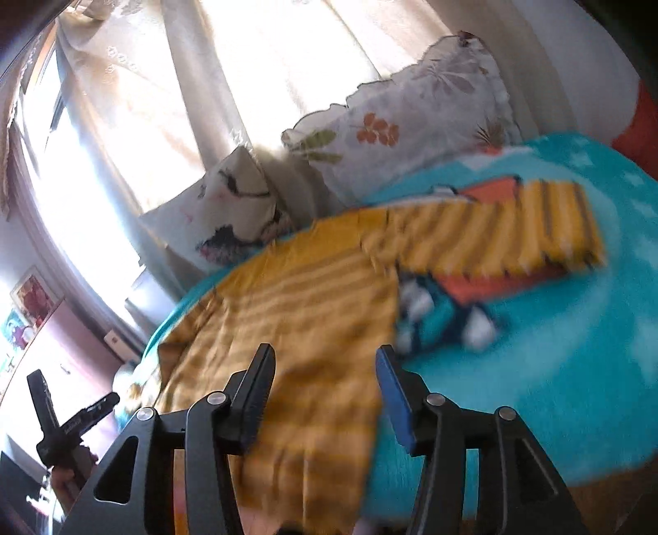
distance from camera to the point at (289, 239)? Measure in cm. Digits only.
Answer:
56.9
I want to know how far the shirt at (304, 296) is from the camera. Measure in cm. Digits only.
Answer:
37.3
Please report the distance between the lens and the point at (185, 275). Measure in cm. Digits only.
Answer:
79.2
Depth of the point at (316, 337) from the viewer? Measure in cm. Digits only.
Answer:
29.2
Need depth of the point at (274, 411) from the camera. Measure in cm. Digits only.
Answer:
22.7
